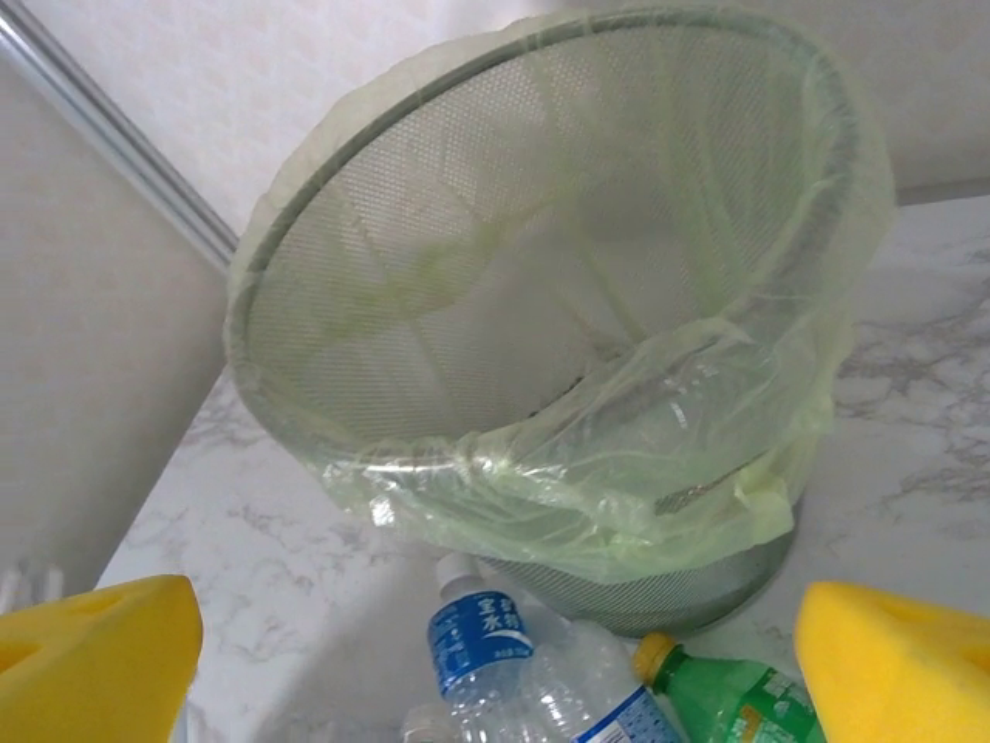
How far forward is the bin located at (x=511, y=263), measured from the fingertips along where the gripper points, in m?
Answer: Around 0.344 m
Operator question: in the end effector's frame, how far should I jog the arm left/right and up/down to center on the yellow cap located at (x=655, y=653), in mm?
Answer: 88 mm right / 214 mm down
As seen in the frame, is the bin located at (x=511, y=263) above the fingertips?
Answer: Yes
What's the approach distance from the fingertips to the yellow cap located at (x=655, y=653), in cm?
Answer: Around 17.8 cm
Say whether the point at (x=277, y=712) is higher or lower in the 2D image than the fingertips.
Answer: Lower
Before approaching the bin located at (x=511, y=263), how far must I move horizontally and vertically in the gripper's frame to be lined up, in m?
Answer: 0.007 m right / 0.033 m down
